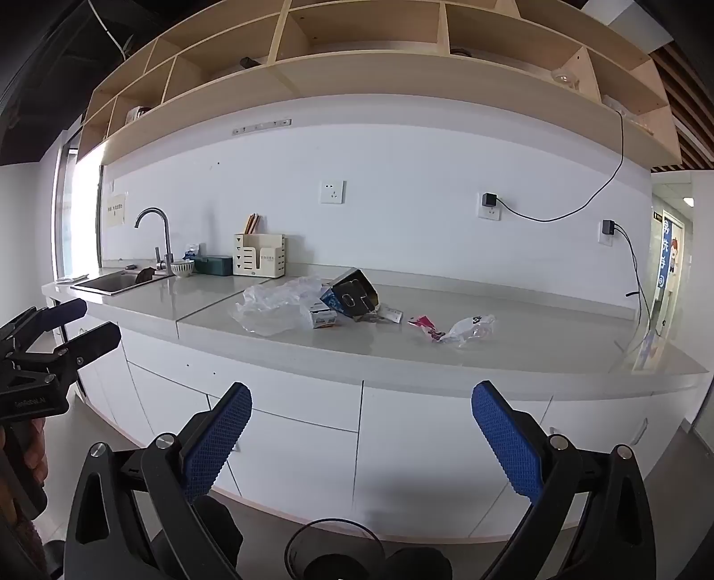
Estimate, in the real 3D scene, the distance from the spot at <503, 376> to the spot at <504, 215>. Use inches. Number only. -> 27.2
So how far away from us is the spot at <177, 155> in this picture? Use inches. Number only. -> 40.6
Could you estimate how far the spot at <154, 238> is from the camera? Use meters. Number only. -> 1.196
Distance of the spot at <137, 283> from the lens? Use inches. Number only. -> 44.1
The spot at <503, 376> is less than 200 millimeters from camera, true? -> No
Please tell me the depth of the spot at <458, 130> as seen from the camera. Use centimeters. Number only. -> 80.8
